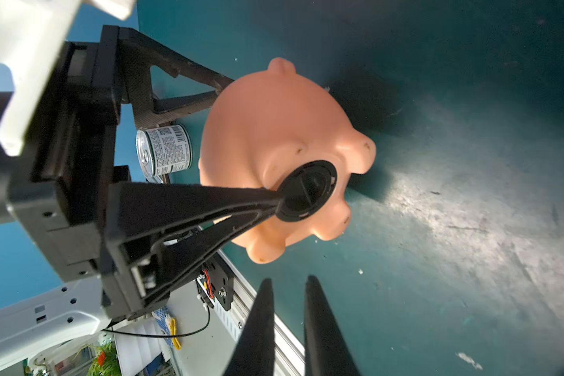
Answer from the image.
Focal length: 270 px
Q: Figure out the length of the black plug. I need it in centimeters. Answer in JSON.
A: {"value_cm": 4.2}
